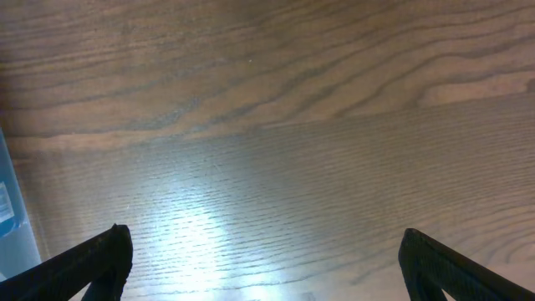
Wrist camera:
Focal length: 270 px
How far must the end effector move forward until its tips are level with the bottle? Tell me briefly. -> 121 mm from the fingertips.
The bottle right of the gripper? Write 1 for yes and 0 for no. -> 0
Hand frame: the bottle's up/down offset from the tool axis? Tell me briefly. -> Target offset 126 mm down.
